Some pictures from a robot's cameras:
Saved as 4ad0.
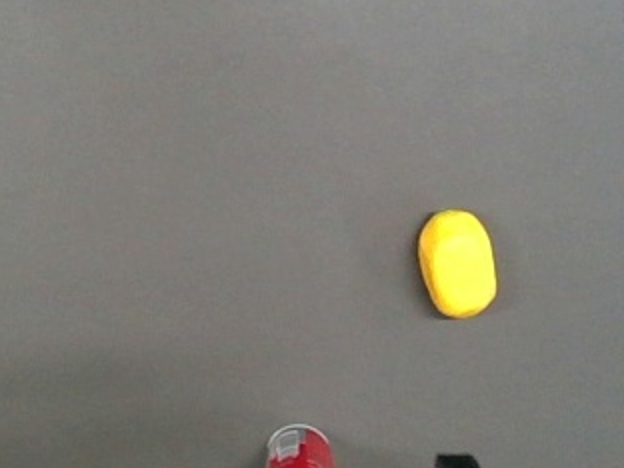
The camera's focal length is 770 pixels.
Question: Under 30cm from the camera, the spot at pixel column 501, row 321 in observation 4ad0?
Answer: No.

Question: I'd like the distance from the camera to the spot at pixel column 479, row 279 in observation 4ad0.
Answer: About 58.2cm.

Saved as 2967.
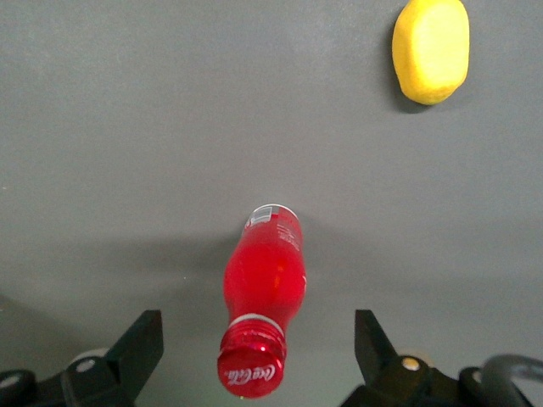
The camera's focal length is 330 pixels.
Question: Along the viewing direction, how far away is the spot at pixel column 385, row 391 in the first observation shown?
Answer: About 62.7cm.

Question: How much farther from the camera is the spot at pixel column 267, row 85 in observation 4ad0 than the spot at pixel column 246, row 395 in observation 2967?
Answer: 46.5cm.

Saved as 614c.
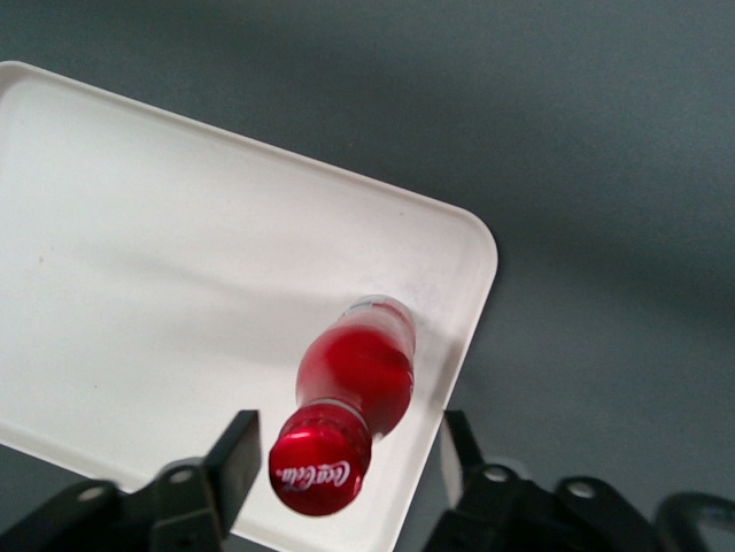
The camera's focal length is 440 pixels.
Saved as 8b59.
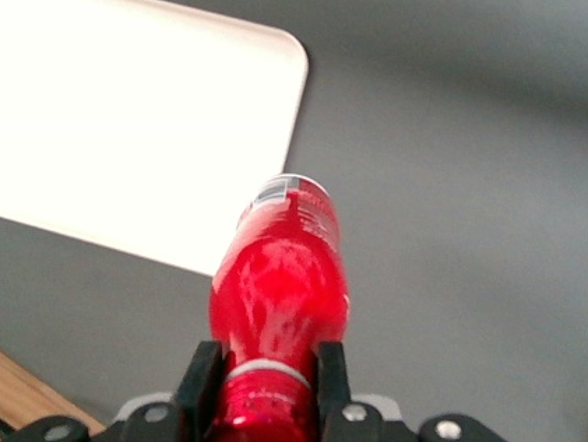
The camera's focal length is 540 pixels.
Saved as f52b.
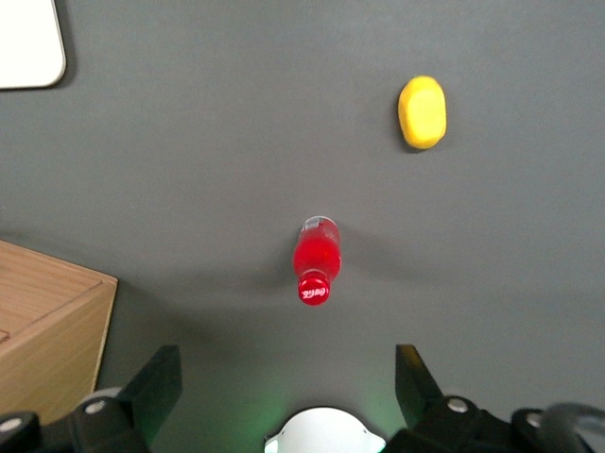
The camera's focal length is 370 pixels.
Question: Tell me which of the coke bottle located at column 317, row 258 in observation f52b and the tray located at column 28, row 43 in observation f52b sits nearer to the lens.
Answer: The coke bottle.

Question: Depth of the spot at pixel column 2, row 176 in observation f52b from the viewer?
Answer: About 48.9cm.

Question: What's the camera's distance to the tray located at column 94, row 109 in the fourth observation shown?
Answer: About 57.7cm.

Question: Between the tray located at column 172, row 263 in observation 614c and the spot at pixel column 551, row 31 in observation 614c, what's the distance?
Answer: About 30.5cm.

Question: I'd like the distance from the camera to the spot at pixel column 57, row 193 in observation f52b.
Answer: About 49.2cm.

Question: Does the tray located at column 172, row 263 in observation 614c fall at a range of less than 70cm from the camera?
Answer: Yes.

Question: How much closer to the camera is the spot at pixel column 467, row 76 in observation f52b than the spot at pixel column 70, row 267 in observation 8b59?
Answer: 16.3cm.

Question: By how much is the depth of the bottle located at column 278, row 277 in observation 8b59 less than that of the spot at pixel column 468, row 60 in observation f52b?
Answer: 27.3cm.

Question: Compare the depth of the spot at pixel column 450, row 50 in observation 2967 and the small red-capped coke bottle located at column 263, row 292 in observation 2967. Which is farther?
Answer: The spot at pixel column 450, row 50 in observation 2967.

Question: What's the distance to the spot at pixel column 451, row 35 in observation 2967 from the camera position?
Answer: About 24.1cm.

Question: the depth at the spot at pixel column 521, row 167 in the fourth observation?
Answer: About 56.4cm.

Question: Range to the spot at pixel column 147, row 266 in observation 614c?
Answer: About 31.8cm.

